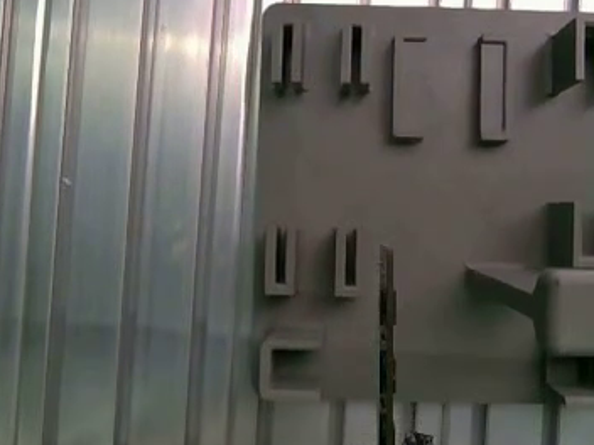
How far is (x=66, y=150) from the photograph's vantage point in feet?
1.241

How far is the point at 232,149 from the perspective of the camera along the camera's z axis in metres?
0.373

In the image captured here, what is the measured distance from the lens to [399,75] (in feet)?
1.154

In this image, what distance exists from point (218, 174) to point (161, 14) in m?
0.096

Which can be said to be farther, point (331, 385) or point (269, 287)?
point (331, 385)

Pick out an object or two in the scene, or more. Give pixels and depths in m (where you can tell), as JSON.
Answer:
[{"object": "plate", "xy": [444, 193], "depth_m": 0.361}, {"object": "ram", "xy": [388, 326]}]

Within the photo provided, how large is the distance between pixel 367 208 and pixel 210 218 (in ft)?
0.284

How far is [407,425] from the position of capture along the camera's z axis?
0.368 metres

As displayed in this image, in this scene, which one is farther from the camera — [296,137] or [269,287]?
[296,137]

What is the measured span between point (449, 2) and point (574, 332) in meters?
0.216

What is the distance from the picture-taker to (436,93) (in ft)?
1.180

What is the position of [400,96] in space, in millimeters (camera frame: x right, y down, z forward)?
(55, -67, 351)

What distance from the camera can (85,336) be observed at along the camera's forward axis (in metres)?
0.378

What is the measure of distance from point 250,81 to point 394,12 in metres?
0.088

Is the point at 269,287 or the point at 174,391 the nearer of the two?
the point at 269,287

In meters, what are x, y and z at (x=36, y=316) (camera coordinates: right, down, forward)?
(-0.143, 0.051, 0.380)

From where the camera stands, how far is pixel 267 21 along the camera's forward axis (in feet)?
1.201

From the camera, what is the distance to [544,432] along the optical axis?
0.365 metres
